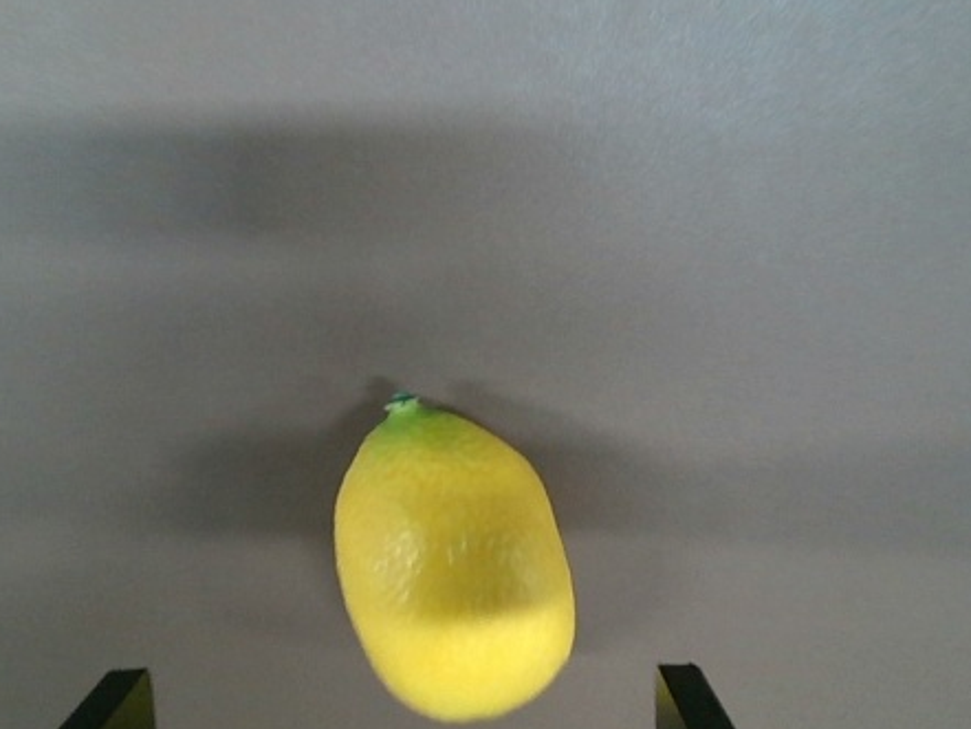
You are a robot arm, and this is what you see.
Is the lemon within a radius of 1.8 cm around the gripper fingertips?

no

